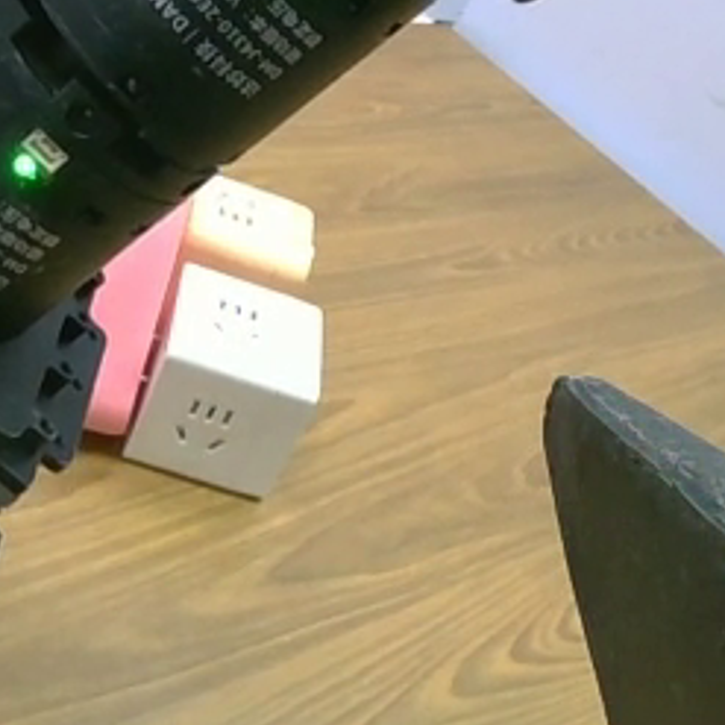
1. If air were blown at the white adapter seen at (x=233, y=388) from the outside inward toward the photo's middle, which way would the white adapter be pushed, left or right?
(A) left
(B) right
B
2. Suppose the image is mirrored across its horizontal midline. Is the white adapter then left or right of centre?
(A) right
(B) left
B
